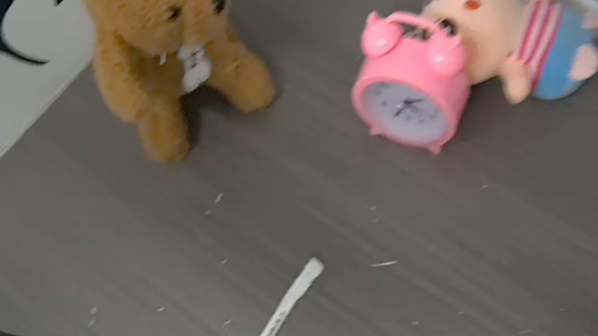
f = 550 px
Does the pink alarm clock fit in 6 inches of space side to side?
yes

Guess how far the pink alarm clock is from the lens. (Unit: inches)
19.5 inches

